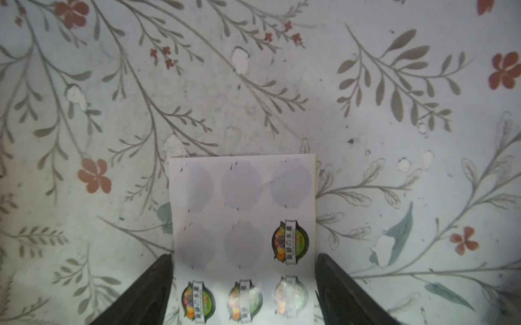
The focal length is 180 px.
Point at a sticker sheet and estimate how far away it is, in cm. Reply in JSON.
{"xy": [243, 201], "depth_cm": 9.2}
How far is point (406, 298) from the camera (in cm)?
9.3
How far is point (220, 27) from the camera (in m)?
0.085
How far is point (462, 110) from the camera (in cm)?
8.4
